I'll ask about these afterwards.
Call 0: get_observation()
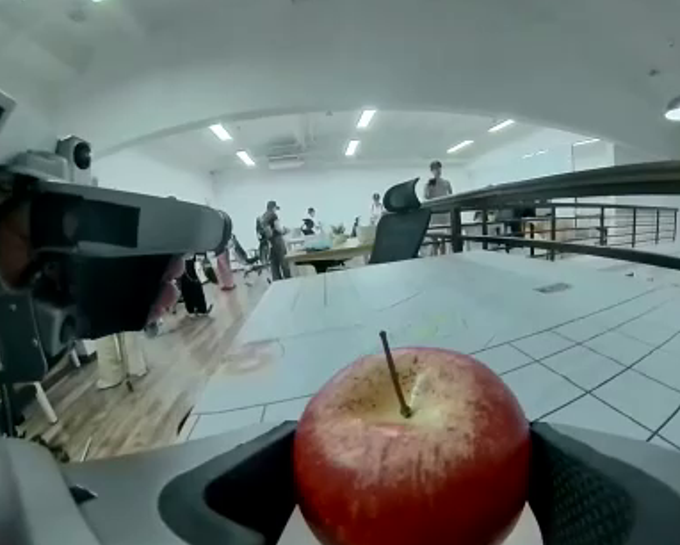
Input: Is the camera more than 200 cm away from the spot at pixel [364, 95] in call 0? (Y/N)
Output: Y
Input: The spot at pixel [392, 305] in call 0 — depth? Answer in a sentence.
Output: From where the picture was taken, the spot at pixel [392, 305] in call 0 is about 49 cm away.
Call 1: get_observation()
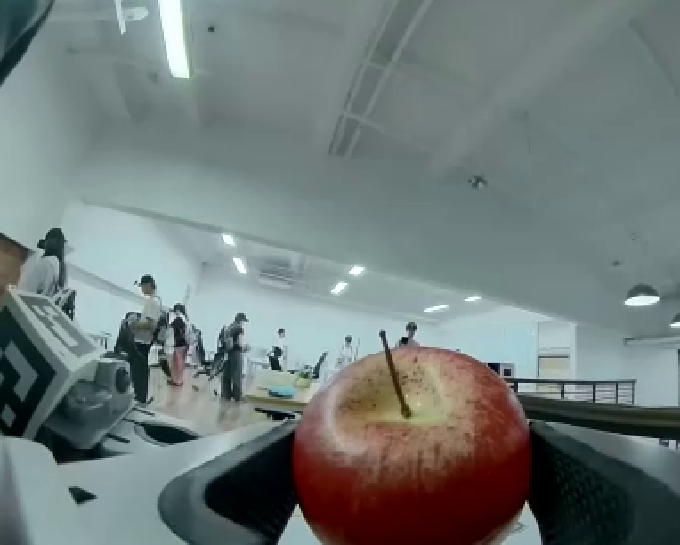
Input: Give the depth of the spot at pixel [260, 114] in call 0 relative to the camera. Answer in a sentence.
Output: The depth at the spot at pixel [260, 114] in call 0 is 273 cm.
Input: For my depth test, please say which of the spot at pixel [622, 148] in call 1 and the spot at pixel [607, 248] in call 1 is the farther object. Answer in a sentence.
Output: Ranking the spot at pixel [622, 148] in call 1 and the spot at pixel [607, 248] in call 1 by depth, the farther comes out as the spot at pixel [607, 248] in call 1.
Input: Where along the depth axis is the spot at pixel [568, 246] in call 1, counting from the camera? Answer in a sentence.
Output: In camera coordinates, the spot at pixel [568, 246] in call 1 has a depth of 341 cm.
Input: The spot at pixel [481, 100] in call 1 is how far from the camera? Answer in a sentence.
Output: The spot at pixel [481, 100] in call 1 appears at a camera distance of 211 cm.
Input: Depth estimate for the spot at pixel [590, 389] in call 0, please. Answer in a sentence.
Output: In camera coordinates, the spot at pixel [590, 389] in call 0 has a depth of 15 cm.
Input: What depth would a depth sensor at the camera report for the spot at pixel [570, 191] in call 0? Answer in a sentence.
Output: From the look of it, the spot at pixel [570, 191] in call 0 is 61 cm from the camera.
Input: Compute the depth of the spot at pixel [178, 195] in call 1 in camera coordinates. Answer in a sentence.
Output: Relative to the camera, the spot at pixel [178, 195] in call 1 sits at a depth of 306 cm.
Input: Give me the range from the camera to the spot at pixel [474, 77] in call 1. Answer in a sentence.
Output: The depth at the spot at pixel [474, 77] in call 1 is 194 cm.
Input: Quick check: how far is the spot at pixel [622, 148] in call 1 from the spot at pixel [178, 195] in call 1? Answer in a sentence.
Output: The real-world distance between the spot at pixel [622, 148] in call 1 and the spot at pixel [178, 195] in call 1 is approximately 493 cm.
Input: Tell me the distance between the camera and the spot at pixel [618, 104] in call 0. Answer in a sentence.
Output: The spot at pixel [618, 104] in call 0 lies at roughly 235 cm from the camera.
